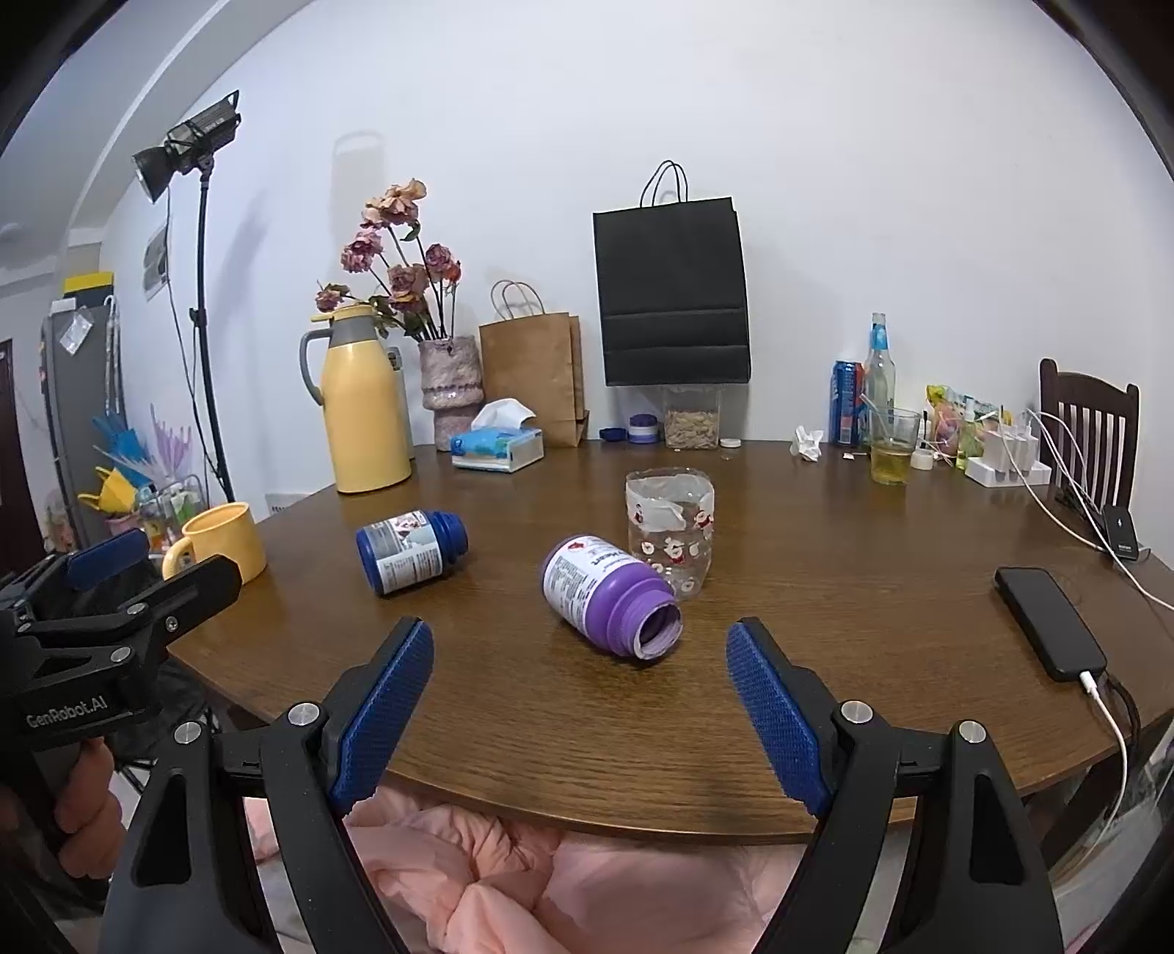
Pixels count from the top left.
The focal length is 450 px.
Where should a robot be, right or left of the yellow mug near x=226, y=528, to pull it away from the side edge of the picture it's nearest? Right.
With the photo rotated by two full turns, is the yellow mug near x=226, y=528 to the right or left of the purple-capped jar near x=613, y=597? Left.
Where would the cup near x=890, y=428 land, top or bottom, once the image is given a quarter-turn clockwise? Bottom.
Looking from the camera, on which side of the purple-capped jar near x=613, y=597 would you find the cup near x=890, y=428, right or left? Right.
